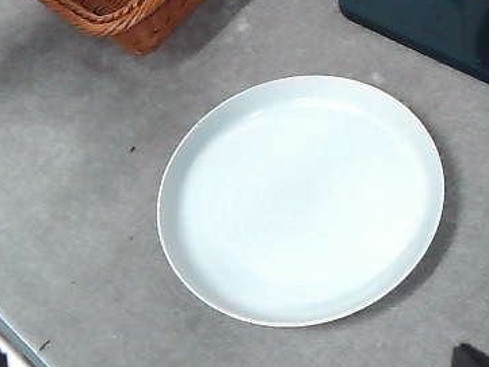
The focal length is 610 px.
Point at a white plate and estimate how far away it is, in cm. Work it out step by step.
Pixel: (302, 192)
Edges: (159, 201), (442, 201)
Size in pixels = 442 - 159 = 283 px
Real size ~ 18.3 cm
Depth = focal length * real size / size in pixels = 610 * 18.3 / 283 = 39.4 cm
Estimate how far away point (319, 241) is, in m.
0.389
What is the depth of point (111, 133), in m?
0.482
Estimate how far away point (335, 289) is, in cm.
37.1
